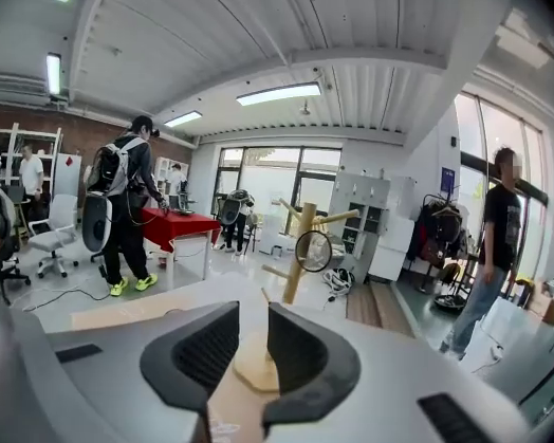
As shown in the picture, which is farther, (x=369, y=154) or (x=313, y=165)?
(x=313, y=165)

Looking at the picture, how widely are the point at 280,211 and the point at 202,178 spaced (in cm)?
280.2

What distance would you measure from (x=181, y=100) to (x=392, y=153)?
3.927 m

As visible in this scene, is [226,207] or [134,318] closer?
[134,318]

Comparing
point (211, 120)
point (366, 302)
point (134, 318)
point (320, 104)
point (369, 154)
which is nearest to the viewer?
point (134, 318)

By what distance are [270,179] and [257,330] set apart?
377.9cm

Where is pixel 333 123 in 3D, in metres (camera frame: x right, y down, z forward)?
(1.129, -1.904, 2.820)

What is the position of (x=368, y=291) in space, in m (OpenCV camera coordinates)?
(1.390, 1.024, 2.153)

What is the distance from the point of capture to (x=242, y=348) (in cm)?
28.2

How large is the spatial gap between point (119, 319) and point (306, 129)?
3751 mm

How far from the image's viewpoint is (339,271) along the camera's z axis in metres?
2.386

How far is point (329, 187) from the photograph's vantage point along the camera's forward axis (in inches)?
132.37

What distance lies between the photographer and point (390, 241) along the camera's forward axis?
223.5 centimetres

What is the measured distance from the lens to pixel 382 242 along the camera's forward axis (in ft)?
7.531

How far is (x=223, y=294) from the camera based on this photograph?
479 mm

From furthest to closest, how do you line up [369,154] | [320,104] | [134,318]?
1. [369,154]
2. [320,104]
3. [134,318]

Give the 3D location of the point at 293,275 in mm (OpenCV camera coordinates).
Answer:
(26, 83, 239)

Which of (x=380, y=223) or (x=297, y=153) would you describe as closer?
(x=380, y=223)

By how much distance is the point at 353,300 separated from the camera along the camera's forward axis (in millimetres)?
1839

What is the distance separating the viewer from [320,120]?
9.232 feet

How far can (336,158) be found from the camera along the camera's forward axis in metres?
3.252

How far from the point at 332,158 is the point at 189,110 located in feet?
10.675

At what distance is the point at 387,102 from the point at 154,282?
3804 millimetres
